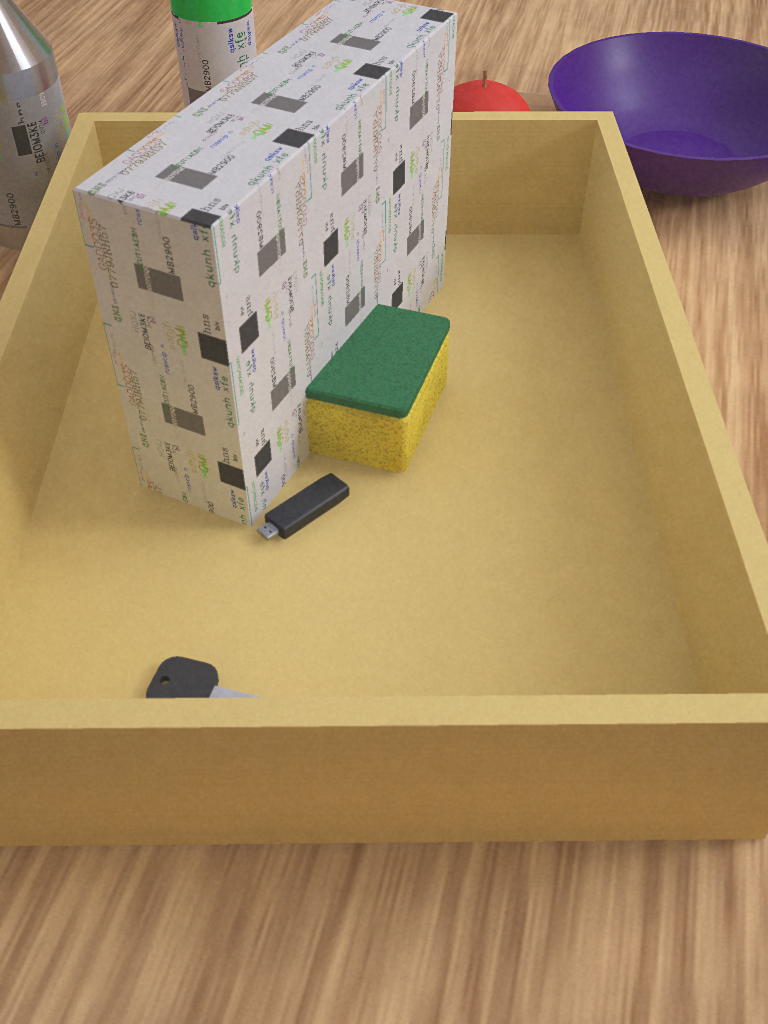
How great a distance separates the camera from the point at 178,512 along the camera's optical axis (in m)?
0.471

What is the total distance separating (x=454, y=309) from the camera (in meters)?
0.579

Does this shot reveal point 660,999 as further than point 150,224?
No

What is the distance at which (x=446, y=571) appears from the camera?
447 mm

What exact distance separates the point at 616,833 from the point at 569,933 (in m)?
0.038

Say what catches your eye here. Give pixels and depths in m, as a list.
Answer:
- box [270, 242]: 0.396 m
- plug [304, 507]: 0.462 m

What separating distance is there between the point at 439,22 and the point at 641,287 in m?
0.153

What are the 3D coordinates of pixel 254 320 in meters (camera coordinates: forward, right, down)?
(0.404, -0.050, -0.074)

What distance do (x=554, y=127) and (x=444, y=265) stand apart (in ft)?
0.324

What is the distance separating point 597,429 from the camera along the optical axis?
1.674ft

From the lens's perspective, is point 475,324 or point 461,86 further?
point 461,86

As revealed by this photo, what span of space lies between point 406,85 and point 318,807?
1.018 ft

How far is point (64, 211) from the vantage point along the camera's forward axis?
1.712 ft

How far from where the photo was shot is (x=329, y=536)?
461mm

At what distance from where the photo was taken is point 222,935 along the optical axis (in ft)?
1.125

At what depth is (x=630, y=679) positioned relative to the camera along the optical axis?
0.409m

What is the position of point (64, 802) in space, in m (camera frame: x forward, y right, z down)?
(0.342, -0.105, 0.095)

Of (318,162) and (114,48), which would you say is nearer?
(318,162)
